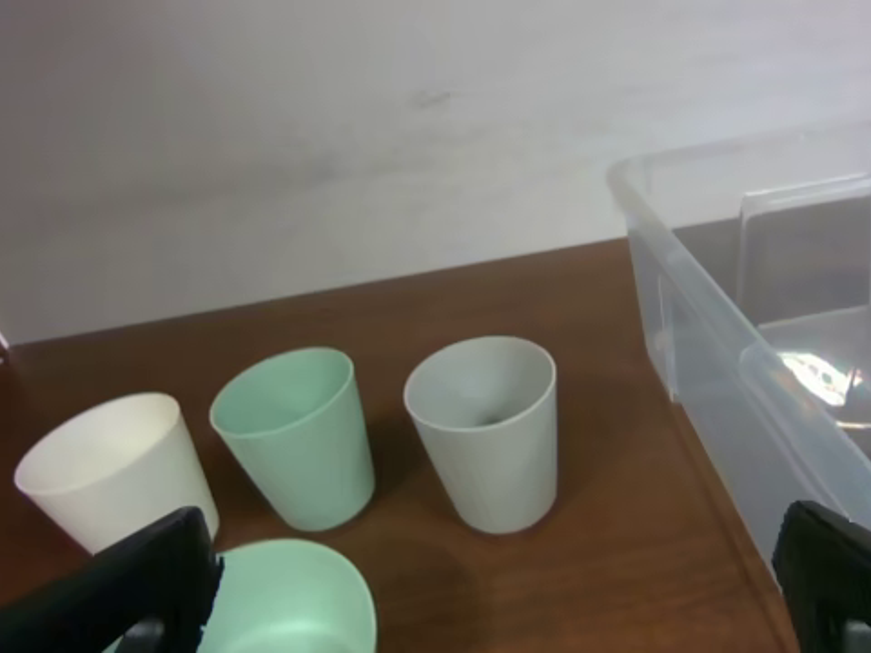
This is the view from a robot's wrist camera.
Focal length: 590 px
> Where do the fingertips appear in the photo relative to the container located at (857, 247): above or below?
below
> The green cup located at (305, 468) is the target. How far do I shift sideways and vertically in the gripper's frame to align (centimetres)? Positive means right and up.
-10.1, -12.6
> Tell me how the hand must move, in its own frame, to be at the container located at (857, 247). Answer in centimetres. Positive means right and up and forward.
24.8, -5.7, 32.2
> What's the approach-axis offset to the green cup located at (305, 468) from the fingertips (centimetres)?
16.9
